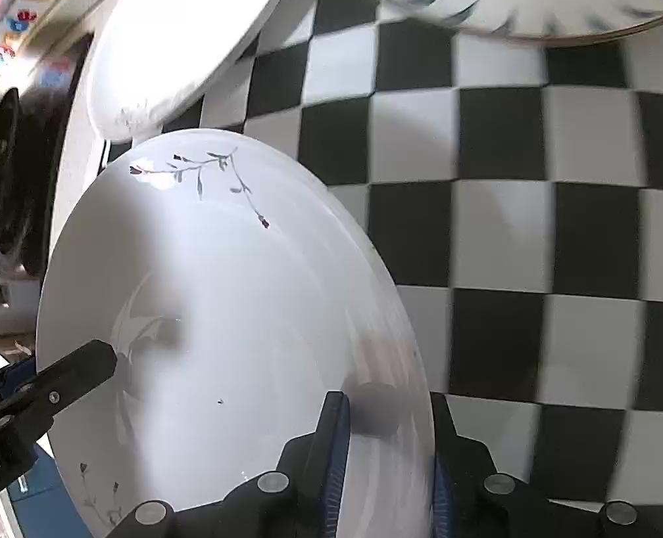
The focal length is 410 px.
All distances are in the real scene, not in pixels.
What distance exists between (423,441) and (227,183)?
0.097 meters

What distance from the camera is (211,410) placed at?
14.6 cm

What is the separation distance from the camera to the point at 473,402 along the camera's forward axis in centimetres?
14.9

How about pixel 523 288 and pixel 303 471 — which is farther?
pixel 523 288

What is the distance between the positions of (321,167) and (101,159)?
0.219m

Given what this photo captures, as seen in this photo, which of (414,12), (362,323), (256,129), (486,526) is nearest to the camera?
(486,526)

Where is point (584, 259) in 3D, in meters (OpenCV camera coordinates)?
(0.093, -0.005, 0.131)

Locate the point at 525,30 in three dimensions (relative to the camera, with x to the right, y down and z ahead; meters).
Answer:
(0.077, -0.104, 0.137)

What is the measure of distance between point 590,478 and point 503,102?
0.159 m

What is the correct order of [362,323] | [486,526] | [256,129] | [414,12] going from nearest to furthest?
[486,526] < [362,323] < [414,12] < [256,129]

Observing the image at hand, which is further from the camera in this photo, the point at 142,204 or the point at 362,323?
the point at 142,204

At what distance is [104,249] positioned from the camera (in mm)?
159

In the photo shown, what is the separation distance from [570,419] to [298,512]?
11.8 centimetres

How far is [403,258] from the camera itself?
16.6 cm

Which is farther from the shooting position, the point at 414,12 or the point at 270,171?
the point at 414,12

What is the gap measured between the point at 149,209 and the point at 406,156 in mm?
107

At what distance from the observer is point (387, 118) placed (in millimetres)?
171

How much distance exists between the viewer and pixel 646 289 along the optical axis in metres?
0.118

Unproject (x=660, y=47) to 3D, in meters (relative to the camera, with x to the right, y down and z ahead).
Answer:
(0.134, -0.100, 0.112)

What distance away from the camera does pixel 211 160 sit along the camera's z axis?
12.6 centimetres

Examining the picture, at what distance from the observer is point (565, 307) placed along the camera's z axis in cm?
13.4

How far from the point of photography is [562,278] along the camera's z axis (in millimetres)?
135

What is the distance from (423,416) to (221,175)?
0.312ft
